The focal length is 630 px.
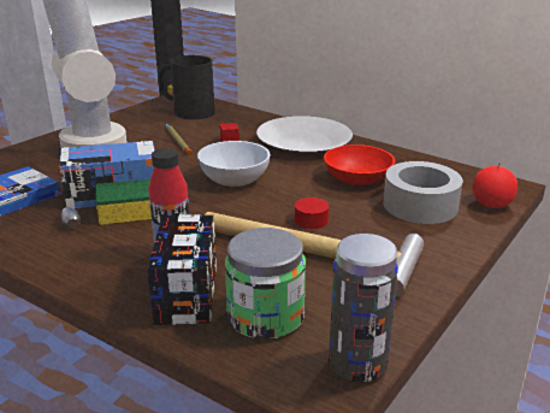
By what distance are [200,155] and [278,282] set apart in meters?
0.414

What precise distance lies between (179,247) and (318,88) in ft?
2.765

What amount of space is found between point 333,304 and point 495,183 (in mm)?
426

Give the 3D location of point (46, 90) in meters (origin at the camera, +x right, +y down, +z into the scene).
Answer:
(-0.822, -0.417, 2.403)

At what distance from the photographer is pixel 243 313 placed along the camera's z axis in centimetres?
65.6

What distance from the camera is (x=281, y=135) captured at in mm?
1175

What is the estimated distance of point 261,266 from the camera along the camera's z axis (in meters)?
0.626

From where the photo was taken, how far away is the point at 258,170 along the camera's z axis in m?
0.966

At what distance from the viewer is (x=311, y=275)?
0.777m

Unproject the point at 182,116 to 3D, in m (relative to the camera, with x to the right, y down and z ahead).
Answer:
(-0.178, -0.175, 1.260)

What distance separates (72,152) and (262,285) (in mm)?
441

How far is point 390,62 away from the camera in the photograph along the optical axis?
51.81 inches

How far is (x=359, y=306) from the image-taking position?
22.13 inches

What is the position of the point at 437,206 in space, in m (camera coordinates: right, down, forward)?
(0.230, 0.000, 0.877)

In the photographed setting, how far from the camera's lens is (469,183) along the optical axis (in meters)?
1.007

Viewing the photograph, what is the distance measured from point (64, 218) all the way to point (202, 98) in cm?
45.8

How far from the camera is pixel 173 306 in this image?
68.4cm
